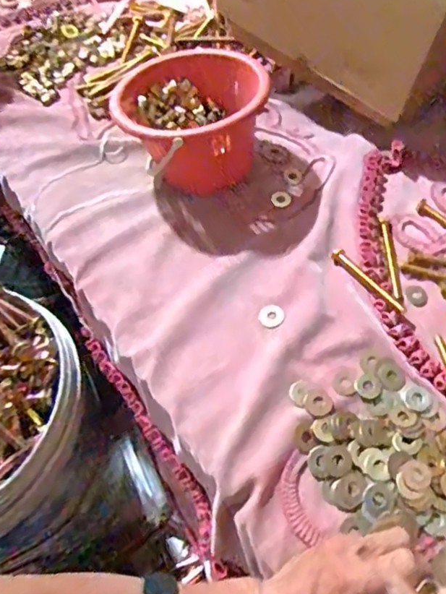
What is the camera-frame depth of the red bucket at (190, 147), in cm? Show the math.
Opposite edges: (109, 99), (268, 99)
True size across the view ~ 19.0 cm
Size in pixels = 268 - 109 = 159 px
Focal length ~ 550 px
Distance = focal length * true size / size in pixels = 550 * 19.0 / 159 = 65.7 cm
